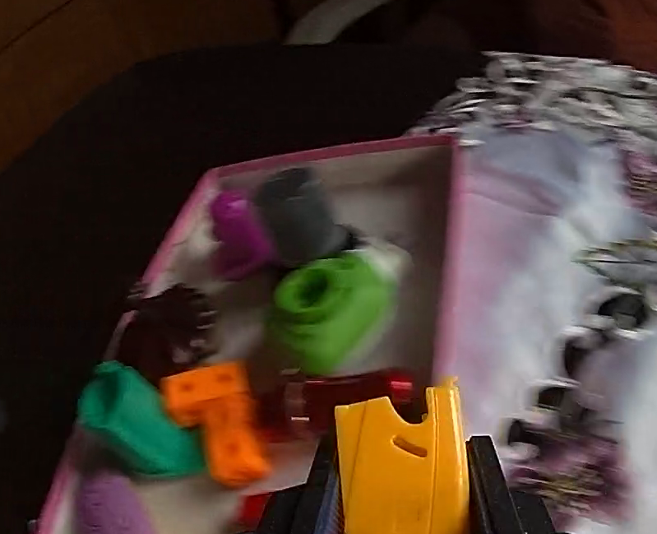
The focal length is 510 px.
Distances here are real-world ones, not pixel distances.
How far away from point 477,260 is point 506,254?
0.017m

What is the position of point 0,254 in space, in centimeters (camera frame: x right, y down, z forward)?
(-39.6, -2.5, 51.4)

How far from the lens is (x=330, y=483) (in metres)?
0.095

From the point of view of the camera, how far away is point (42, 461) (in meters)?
0.281

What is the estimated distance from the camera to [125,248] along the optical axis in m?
0.404

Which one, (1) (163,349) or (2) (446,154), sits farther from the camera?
(2) (446,154)

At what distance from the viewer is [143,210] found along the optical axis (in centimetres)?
43.7

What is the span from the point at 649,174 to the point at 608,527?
0.758ft

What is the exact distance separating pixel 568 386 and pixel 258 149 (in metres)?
0.326

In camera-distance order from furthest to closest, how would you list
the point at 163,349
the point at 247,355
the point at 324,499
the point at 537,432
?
the point at 247,355 → the point at 163,349 → the point at 537,432 → the point at 324,499

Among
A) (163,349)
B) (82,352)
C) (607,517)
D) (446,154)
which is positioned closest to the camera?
(607,517)

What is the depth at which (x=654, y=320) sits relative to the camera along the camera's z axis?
8.23 inches

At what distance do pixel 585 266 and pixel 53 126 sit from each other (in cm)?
84.7

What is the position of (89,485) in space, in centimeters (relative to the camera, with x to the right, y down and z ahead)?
(-12.6, 10.5, 21.9)

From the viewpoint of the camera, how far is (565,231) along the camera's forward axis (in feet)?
0.869

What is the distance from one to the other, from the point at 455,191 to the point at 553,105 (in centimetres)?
14.9

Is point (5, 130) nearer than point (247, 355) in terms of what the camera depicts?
No

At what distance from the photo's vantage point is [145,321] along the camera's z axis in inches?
10.33

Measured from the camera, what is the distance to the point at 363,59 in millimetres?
500

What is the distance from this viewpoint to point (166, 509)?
225 mm

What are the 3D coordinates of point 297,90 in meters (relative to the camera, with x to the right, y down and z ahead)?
(-0.036, -0.179, 0.495)

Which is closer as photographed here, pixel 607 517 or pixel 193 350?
pixel 607 517

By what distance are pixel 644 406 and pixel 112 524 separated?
0.248m
